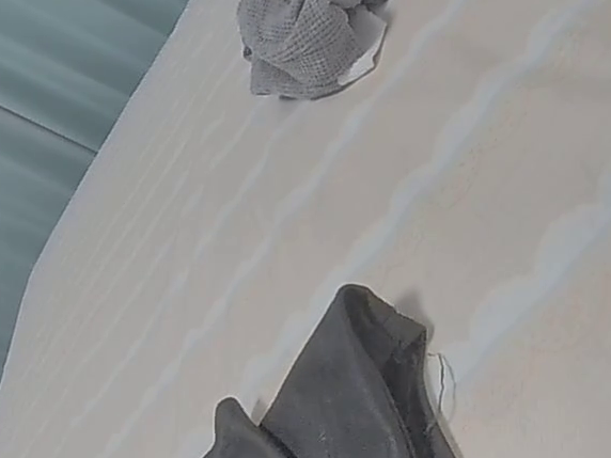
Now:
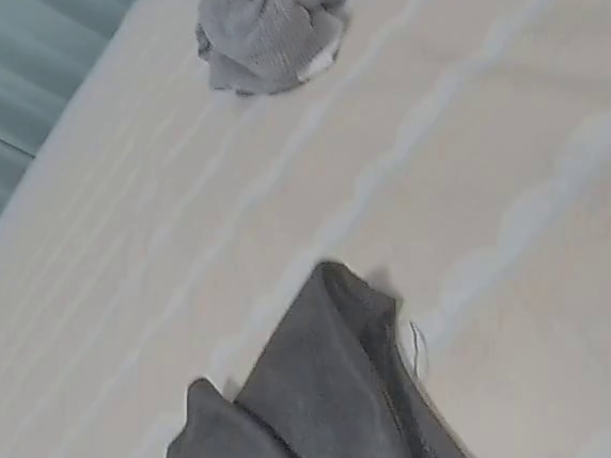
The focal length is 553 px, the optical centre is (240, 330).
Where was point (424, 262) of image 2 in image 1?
[457, 288]
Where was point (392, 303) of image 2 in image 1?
[421, 333]
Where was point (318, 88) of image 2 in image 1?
[359, 93]
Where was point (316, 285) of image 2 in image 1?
[339, 312]
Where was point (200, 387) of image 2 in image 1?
[228, 407]
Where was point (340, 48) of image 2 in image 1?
[381, 50]
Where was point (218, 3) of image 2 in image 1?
[255, 6]
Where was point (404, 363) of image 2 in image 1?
[429, 401]
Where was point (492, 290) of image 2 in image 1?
[525, 325]
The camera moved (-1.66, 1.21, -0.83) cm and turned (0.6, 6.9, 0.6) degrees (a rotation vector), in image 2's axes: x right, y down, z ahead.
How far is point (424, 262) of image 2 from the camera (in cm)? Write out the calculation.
In image 1: (457, 288)
Lens distortion: too large to triangulate
Estimated depth ≈ 19.5 cm
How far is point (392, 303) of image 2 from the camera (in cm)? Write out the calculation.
In image 1: (421, 333)
Lens distortion: small
With the camera's turn undone = (421, 333) rotated by (-0.6, -6.9, -0.6) degrees = (350, 337)
Parallax in x = 350 − 392 = -42 px
Pixels from centre = 350 − 240 = 110 px
Depth = (focal length × move right − pixels from centre × move ahead) / parallax = (553 × (-1.66) − 110 × (-0.83)) / (-42) = (-917.98 − (-91.3)) / (-42) = -826.68 / (-42) = 19.7 cm
